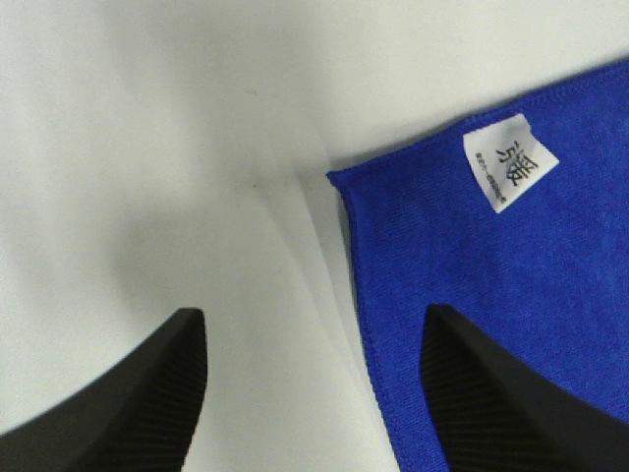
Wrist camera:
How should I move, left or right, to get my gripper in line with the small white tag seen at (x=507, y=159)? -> Right.
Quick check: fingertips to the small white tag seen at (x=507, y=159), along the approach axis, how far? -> 8.0cm.
